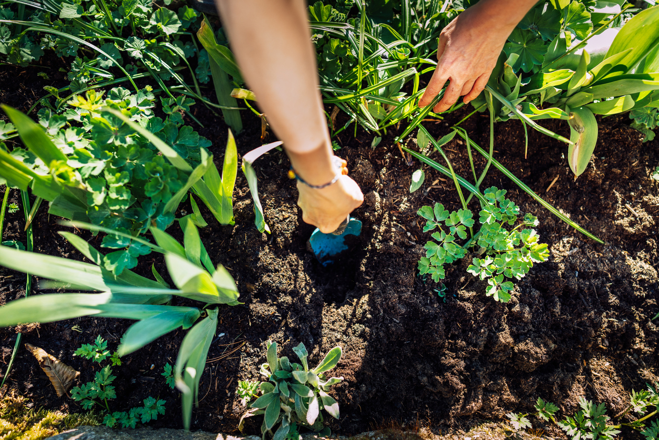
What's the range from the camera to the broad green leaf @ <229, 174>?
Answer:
~446 mm
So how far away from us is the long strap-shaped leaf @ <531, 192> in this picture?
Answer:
~519 mm
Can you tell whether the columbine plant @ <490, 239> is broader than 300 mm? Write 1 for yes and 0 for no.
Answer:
0
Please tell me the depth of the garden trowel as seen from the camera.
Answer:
~536 mm
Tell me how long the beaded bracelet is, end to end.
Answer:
~61 mm
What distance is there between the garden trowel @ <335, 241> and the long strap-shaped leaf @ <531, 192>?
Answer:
~266 mm
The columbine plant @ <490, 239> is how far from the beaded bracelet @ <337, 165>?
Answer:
~237 mm
